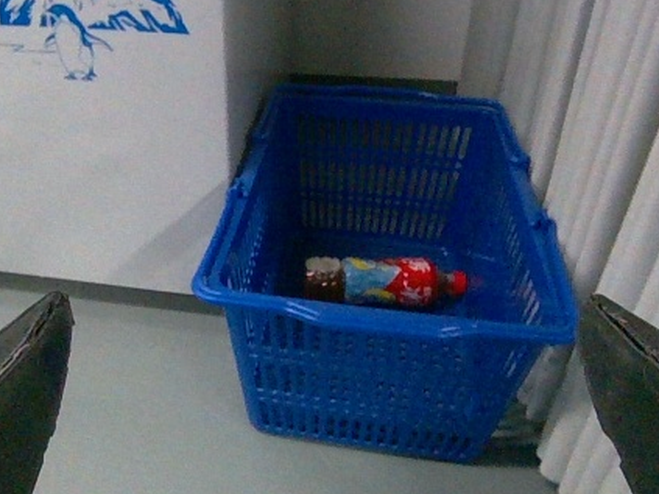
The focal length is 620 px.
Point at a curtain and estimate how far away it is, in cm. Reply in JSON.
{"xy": [642, 30], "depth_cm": 47.1}
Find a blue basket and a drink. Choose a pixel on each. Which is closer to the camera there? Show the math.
Blue basket: at (393, 395), depth ≈ 63.8 cm
Drink: at (380, 281), depth ≈ 84.1 cm
Depths: 63.8 < 84.1
Answer: blue basket
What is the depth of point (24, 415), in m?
0.09
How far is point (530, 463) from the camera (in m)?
0.70
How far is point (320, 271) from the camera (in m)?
0.85
